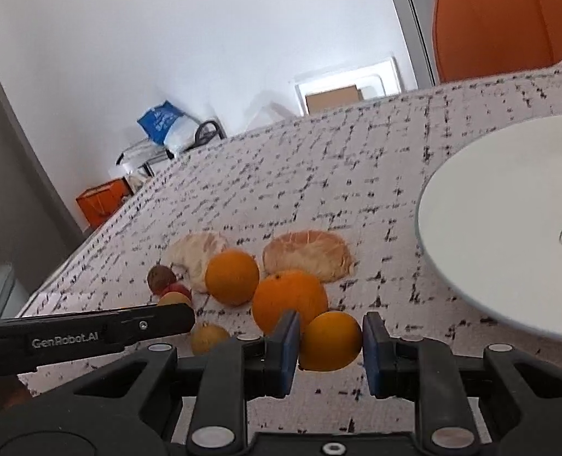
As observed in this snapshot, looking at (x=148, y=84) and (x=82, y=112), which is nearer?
(x=148, y=84)

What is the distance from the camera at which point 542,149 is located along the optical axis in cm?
23.7

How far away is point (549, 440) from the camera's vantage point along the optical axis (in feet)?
0.152

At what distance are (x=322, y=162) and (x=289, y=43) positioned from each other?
4.870 feet

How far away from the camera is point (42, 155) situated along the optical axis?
8.290ft

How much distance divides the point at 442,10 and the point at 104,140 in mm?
2235

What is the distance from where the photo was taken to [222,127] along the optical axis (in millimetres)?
2052

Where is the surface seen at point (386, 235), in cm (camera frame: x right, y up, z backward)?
(7.1, -0.5, -27.1)

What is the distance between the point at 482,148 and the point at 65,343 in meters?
0.269

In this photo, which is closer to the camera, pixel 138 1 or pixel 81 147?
pixel 138 1

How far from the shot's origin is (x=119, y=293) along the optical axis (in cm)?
35.7

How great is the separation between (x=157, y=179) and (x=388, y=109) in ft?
1.173

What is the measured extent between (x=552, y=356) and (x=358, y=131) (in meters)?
0.340

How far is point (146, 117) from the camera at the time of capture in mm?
1928

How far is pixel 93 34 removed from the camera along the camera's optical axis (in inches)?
76.38

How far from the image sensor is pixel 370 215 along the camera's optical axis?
0.300 meters

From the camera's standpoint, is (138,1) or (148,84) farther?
(148,84)

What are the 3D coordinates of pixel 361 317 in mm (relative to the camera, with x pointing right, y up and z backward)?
(44, -50, -221)

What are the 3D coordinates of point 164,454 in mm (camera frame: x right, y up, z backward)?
(-18, -33, -53)

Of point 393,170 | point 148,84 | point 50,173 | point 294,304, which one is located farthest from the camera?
point 50,173

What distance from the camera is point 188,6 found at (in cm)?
172.0

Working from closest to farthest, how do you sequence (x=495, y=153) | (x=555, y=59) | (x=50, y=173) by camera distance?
(x=495, y=153) → (x=555, y=59) → (x=50, y=173)

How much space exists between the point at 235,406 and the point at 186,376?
24 millimetres
